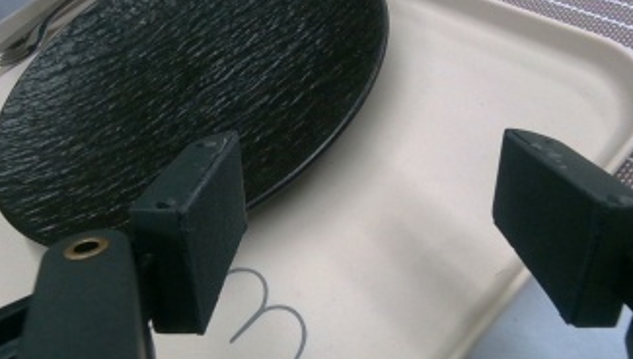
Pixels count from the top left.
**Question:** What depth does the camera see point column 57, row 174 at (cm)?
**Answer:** 20.7 cm

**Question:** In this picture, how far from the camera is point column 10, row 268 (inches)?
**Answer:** 7.9 in

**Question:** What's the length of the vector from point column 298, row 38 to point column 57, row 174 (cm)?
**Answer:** 13.3 cm

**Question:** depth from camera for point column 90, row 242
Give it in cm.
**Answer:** 7.6 cm

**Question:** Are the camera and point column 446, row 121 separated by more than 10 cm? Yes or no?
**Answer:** Yes

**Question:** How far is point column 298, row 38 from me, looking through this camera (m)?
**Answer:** 0.210 m

